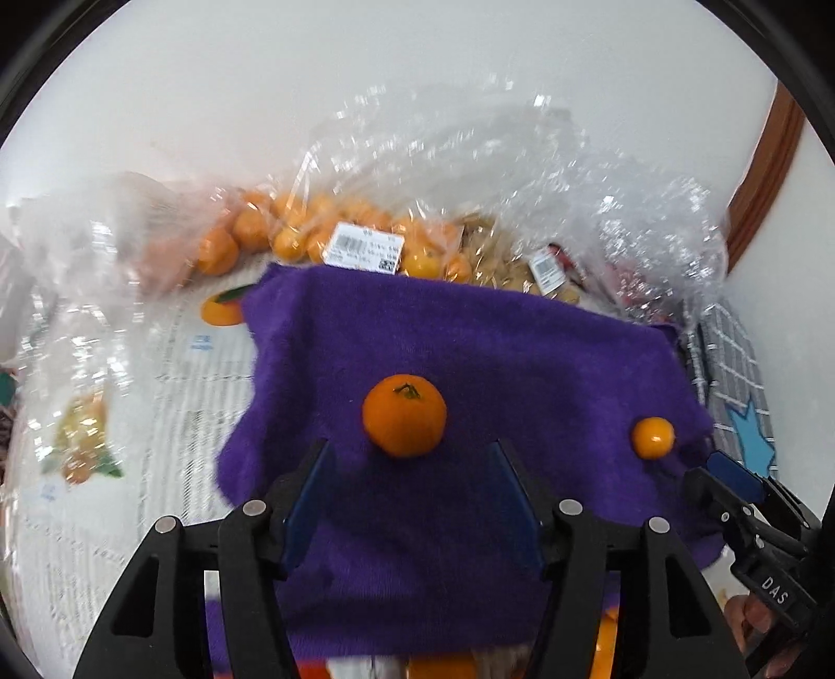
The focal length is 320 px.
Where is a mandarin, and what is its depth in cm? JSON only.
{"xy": [405, 416], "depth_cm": 15.0}
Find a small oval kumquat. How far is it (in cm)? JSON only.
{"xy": [653, 437], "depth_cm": 18.6}
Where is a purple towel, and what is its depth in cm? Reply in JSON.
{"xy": [470, 355], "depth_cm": 21.9}
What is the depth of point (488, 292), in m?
0.216
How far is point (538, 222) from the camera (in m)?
0.255
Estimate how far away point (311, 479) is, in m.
0.087
